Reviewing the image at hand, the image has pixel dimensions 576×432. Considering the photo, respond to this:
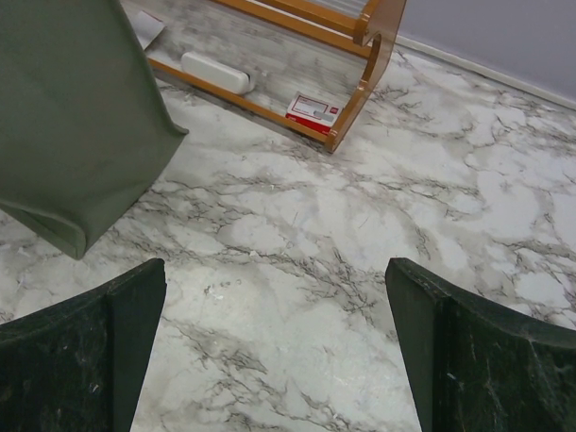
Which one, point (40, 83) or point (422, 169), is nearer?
point (40, 83)

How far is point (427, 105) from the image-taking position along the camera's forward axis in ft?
1.727

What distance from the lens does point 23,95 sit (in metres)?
0.287

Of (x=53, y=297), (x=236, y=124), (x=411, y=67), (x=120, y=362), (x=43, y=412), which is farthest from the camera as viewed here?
(x=411, y=67)

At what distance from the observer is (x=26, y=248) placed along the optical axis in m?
0.444

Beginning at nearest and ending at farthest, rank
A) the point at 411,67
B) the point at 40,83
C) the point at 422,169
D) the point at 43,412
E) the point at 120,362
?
the point at 43,412 < the point at 120,362 < the point at 40,83 < the point at 422,169 < the point at 411,67

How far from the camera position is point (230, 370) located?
0.382 m

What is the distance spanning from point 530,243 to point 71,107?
1.661 feet

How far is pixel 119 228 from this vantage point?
1.484 feet

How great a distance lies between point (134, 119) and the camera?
40.3 centimetres

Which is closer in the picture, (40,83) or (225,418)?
(40,83)

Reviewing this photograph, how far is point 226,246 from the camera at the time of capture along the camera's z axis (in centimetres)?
44.0

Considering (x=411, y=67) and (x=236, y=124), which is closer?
(x=236, y=124)

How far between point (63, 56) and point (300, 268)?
300mm

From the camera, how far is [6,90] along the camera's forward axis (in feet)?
0.902

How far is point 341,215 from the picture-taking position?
454mm

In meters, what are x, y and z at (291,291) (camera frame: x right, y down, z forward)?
(0.004, 0.085, 0.415)

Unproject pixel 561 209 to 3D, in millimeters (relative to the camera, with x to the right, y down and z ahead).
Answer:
(339, -8, 451)

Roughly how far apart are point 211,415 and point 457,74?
557 millimetres

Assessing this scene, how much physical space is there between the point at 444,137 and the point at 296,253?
262 mm

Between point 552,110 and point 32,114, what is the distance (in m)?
0.626

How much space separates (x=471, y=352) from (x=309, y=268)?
347 millimetres

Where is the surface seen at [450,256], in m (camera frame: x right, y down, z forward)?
(0.190, 0.047, 0.429)
